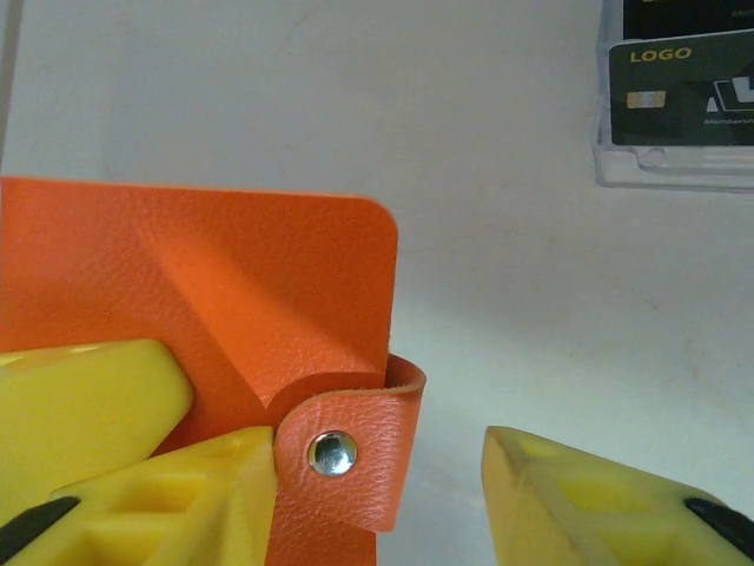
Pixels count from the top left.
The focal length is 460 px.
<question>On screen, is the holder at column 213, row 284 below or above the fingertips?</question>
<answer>above</answer>
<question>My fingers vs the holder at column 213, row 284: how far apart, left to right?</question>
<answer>3.0 centimetres to the left</answer>
